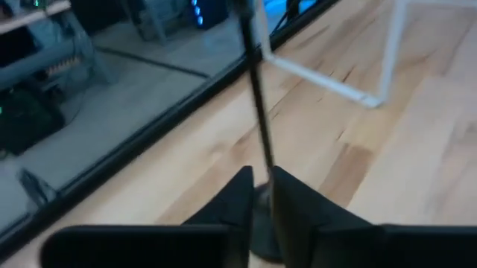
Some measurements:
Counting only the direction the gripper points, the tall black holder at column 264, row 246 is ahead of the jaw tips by 4 centimeters.
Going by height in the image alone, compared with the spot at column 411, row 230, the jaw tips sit higher.
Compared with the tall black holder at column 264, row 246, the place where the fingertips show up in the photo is higher.
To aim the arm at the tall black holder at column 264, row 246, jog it 1 centimeter right and 8 centimeters down.
